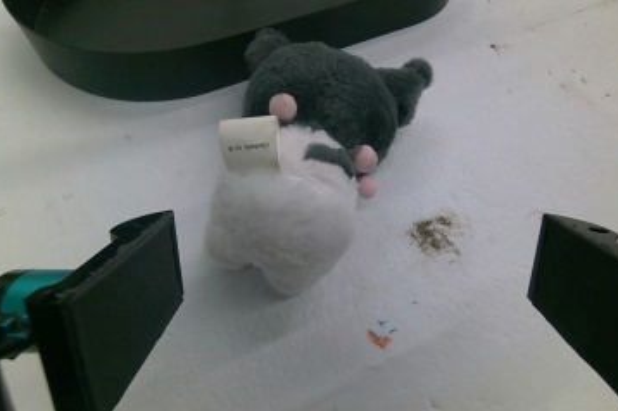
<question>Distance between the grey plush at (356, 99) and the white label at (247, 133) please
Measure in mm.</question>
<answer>49 mm</answer>
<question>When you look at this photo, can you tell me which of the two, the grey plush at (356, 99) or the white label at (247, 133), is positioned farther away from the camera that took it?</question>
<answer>the grey plush</answer>
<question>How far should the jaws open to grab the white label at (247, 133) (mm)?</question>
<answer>17 mm</answer>
